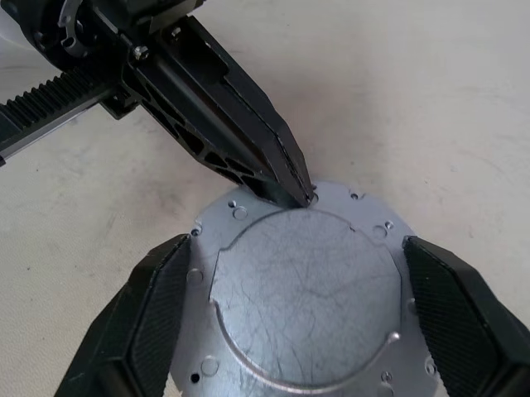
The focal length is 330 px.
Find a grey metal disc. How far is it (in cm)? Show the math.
Position in the image: (299, 308)
Opposite edges: (187, 289), (411, 289)
Size in pixels = 411 − 187 = 224 px
Physical size ≈ 6.5 cm
Depth = focal length × physical size / size in pixels = 330 × 6.5 / 224 = 9.6 cm
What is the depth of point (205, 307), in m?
0.091
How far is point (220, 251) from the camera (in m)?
0.099
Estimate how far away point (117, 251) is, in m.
0.139
